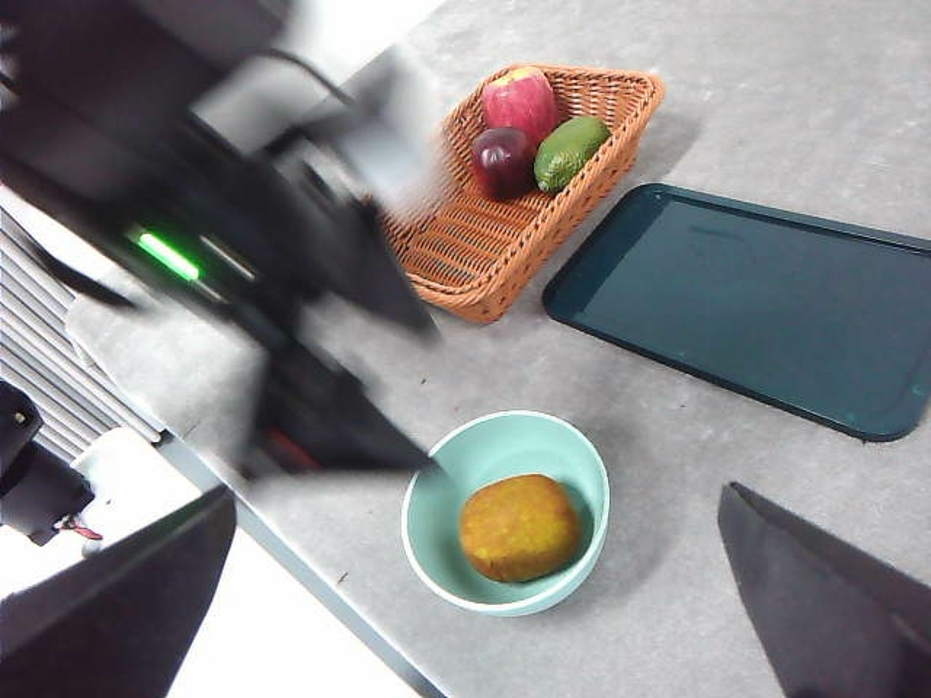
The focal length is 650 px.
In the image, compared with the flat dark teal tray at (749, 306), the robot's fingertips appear lower.
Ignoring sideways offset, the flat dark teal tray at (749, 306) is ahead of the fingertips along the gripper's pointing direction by 33.4 cm.
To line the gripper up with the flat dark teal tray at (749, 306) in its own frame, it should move 19.0 cm right and 6.7 cm down.
